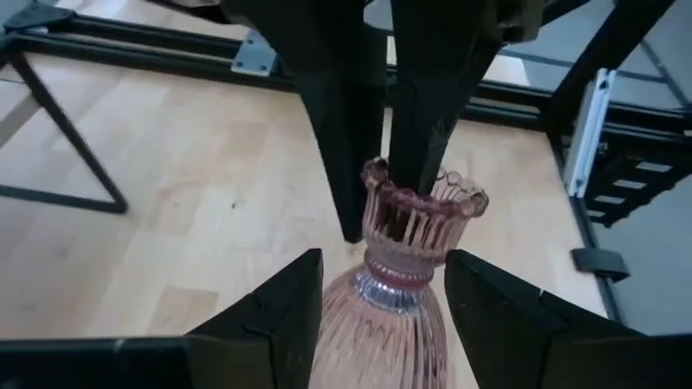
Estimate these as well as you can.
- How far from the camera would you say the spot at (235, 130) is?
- 427 mm
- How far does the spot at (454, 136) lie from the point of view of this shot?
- 466 mm
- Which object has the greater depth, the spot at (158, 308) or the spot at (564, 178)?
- the spot at (564, 178)
